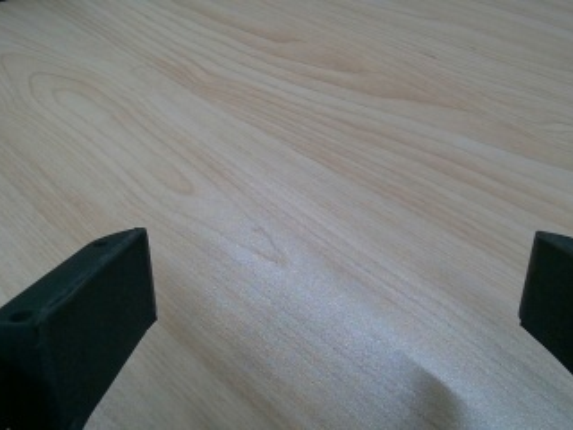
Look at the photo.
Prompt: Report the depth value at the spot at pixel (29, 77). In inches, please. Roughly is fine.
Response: Approx. 8 inches.

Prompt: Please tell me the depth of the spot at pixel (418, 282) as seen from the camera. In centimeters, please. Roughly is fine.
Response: Approx. 13 centimeters.

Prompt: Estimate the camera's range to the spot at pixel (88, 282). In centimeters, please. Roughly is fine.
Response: Approx. 7 centimeters.

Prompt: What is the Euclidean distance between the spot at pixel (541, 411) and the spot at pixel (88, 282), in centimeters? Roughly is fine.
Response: Approx. 12 centimeters.

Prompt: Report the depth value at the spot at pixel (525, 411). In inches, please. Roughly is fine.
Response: Approx. 4 inches.

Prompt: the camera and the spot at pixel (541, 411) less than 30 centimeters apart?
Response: Yes.

